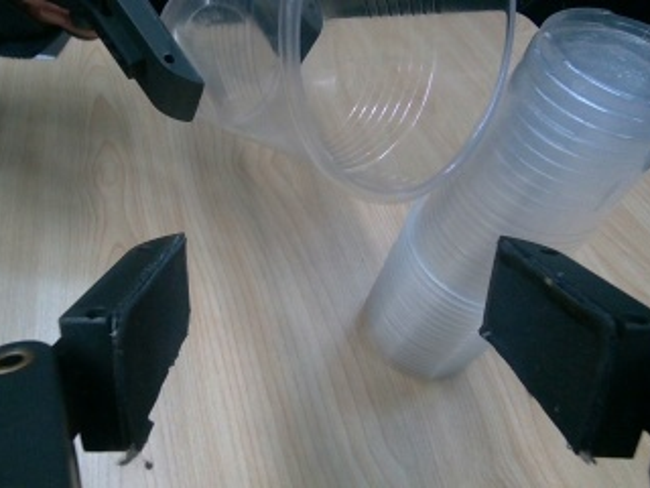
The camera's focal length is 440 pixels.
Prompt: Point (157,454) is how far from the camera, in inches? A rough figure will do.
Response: 8 in

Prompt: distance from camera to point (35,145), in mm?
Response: 308 mm

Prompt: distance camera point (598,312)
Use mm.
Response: 72 mm

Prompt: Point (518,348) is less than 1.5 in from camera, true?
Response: no

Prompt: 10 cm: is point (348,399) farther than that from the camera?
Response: yes

